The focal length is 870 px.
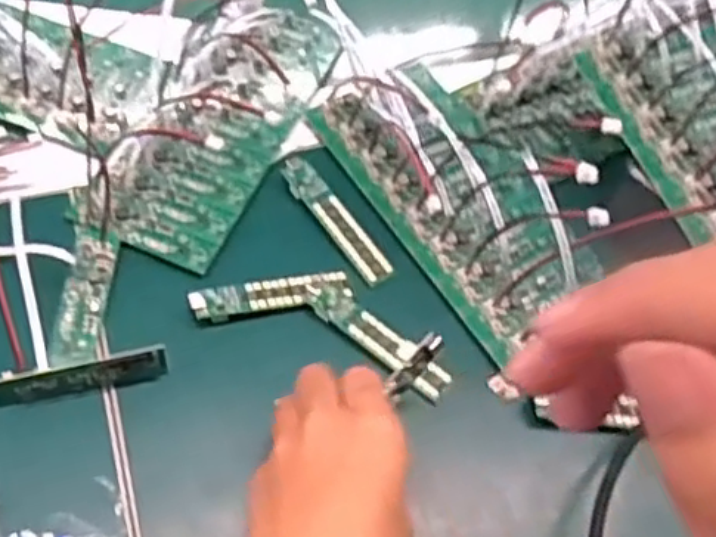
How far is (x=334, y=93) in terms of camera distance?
1.640ft

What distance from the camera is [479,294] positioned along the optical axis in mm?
455

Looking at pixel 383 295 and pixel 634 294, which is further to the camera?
pixel 383 295

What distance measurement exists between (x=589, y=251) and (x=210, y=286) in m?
0.199

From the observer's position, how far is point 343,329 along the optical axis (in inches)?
17.10

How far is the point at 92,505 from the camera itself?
0.364 metres

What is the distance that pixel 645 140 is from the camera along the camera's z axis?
45.4cm

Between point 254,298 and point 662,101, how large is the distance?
8.88 inches

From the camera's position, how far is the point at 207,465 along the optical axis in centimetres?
39.6

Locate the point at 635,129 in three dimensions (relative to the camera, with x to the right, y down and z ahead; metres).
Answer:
(0.135, -0.069, 0.458)

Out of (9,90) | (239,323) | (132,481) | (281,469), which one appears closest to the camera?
(281,469)

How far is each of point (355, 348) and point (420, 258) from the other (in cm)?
6.5

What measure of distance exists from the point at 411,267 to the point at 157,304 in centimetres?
13.3

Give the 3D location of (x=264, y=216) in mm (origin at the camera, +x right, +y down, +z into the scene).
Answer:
(-51, -28, 468)

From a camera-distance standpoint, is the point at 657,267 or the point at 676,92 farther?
the point at 676,92

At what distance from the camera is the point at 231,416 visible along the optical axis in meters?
0.410

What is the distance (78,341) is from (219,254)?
0.281 feet

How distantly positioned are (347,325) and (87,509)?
15.4cm

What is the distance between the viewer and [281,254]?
17.99 inches

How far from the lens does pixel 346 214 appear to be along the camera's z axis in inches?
18.60

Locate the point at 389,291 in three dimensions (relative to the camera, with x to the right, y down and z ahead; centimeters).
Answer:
(1.5, 1.2, 45.5)

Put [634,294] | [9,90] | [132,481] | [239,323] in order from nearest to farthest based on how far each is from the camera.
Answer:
1. [634,294]
2. [132,481]
3. [239,323]
4. [9,90]

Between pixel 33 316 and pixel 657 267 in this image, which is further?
pixel 33 316
